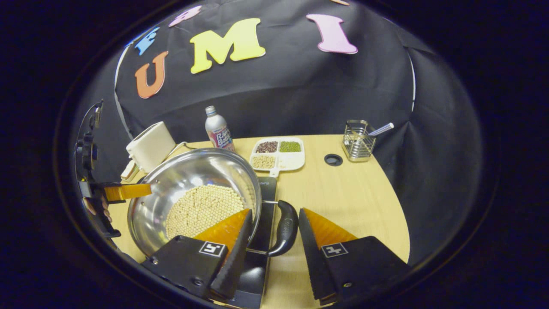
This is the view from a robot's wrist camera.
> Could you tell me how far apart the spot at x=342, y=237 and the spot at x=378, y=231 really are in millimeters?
203 mm
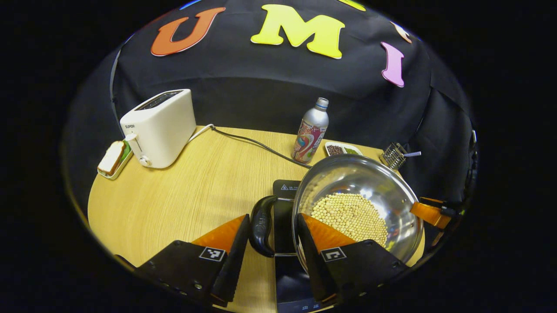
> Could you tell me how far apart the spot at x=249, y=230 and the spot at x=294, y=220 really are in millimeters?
46 mm
